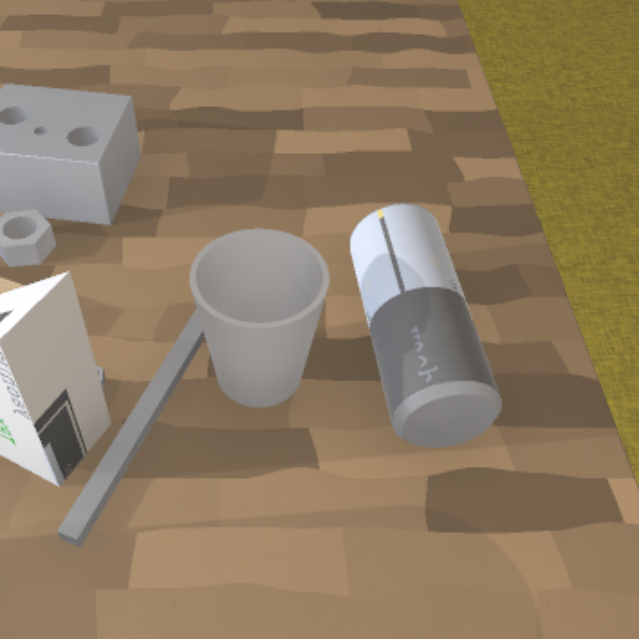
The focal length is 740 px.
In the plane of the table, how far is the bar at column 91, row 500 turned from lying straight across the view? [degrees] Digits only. 71
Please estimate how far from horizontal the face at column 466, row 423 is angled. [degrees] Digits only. 90
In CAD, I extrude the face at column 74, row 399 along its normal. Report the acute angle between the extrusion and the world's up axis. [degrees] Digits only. 90
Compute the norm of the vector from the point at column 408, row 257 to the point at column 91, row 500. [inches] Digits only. 7.9
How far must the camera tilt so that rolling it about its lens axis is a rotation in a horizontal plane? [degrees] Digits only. 42
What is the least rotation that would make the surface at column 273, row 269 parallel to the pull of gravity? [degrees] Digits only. 8
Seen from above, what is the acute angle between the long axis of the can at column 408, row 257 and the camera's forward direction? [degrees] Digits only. 12
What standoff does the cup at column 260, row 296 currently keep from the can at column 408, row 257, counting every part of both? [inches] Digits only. 1.3
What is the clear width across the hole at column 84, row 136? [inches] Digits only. 0.8
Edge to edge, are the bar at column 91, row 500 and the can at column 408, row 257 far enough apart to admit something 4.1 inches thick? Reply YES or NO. NO
